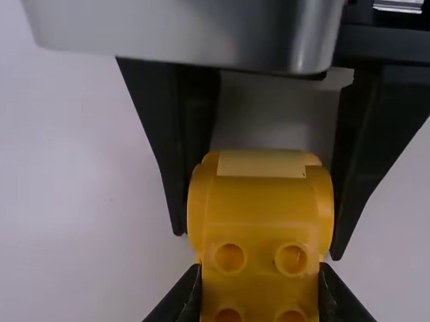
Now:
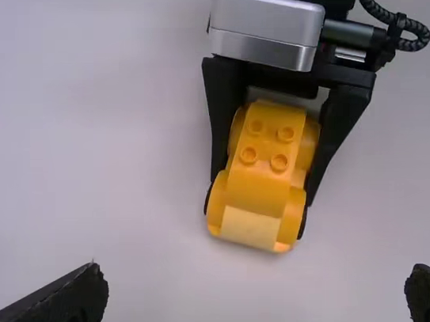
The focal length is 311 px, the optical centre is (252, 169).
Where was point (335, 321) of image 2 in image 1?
out of view
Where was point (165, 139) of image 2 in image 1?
[84, 248]
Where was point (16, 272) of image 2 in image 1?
out of view
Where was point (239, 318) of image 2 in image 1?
out of view
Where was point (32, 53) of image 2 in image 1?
out of view
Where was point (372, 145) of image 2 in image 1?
[416, 220]
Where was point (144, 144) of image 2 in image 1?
[52, 260]
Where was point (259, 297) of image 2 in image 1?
out of view
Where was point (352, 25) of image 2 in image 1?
moved
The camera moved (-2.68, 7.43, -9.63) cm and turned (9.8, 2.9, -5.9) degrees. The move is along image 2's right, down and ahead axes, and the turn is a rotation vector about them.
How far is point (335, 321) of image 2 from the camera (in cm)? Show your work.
In image 1: out of view, so can't triangulate
Depth: about 18.9 cm
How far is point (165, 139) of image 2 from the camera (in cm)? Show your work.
In image 1: (84, 248)
Lens distortion: small
With the camera's turn undone = (84, 248) rotated by (-9.8, -2.9, 5.9) degrees = (42, 291)
Disparity in y = 291 - 139 = 152 px
Pixels from centre = 291 - 169 = 122 px
Depth = (focal length * move down - pixels from centre * move ahead) / disparity = (311 * 7.43 - 122 * (-9.63)) / 152 = (2310.73 - (-1174.86)) / 152 = 3485.59 / 152 = 22.9 cm
